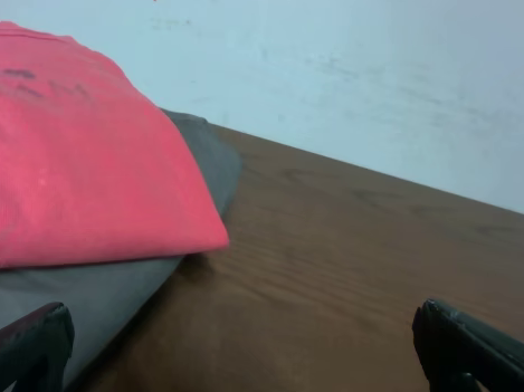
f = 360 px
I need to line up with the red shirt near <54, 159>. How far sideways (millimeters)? 106 mm left.
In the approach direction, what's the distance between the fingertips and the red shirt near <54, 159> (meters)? 0.118 m.
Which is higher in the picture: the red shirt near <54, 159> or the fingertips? The red shirt near <54, 159>.
